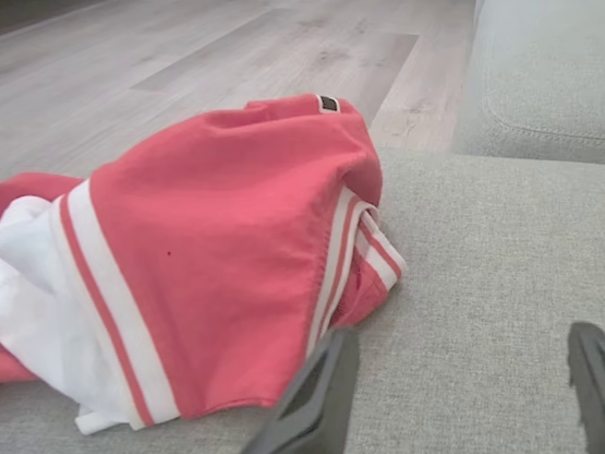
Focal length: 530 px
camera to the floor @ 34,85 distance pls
Somewhere near 1.86 m.
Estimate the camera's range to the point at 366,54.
Depth: 2.07 m.
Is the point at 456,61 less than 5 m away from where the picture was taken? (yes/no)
Yes
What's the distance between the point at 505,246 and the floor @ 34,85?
Close to 1.85 m.
